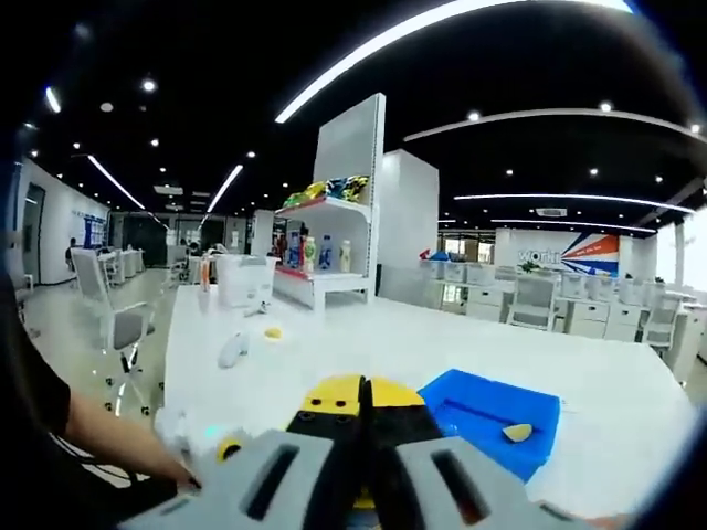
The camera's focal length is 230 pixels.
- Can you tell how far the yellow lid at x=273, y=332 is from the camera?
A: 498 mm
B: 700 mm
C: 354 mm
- B
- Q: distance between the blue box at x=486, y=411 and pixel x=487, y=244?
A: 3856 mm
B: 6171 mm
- B
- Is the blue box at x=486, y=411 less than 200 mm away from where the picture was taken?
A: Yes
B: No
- B
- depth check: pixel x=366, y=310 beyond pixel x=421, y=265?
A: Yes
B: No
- B
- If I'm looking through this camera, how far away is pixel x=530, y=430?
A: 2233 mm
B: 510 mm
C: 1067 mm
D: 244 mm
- D
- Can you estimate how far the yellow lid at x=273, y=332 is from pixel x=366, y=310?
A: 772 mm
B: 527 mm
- B
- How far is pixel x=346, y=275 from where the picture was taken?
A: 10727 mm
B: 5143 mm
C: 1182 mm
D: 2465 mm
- C
